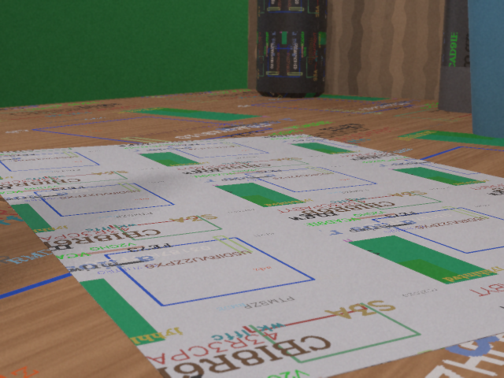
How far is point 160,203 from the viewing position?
0.27 meters

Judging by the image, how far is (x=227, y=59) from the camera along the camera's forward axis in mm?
3605

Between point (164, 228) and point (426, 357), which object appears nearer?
point (426, 357)

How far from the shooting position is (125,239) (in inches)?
8.57

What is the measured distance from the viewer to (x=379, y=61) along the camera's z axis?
0.83 metres

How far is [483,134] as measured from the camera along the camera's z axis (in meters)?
0.47

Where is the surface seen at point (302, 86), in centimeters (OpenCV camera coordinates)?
(5.4, -11.0, 76.3)

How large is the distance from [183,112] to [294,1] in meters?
0.21

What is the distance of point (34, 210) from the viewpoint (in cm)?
25.2

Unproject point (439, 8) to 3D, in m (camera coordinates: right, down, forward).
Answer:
(0.205, -0.197, 0.775)

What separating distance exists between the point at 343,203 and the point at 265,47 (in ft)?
1.71

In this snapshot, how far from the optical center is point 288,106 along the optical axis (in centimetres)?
67.0

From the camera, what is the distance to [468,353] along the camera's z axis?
5.55 inches

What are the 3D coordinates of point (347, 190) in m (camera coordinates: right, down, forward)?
(0.039, 0.001, 0.292)

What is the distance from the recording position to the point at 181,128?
0.49 meters

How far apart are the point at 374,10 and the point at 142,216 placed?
0.64 metres

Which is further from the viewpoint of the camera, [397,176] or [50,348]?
[397,176]

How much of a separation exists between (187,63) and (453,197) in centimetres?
346.8

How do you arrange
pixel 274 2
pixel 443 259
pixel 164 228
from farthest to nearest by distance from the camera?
pixel 274 2 → pixel 164 228 → pixel 443 259

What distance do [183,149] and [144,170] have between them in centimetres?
6.9

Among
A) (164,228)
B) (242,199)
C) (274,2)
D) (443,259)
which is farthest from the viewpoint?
(274,2)
